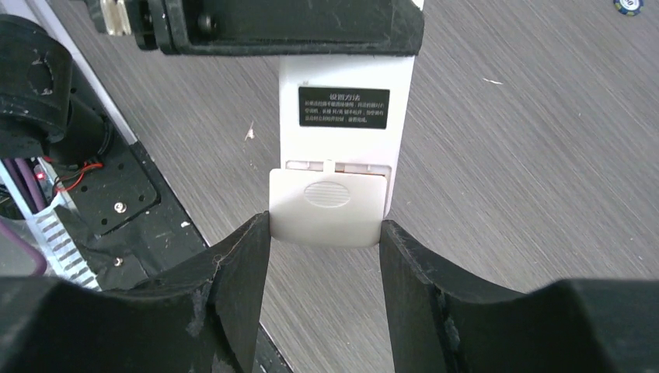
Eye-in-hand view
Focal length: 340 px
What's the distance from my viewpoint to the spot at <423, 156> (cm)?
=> Roughly 37.6 cm from the viewpoint.
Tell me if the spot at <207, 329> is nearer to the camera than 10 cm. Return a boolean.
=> true
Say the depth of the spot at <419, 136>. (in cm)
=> It's 38.0 cm away.
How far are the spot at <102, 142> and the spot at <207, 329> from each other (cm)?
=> Just about 33.3 cm.
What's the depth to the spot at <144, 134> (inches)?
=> Approximately 14.0 in.
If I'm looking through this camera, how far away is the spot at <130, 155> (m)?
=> 0.341 m from the camera.
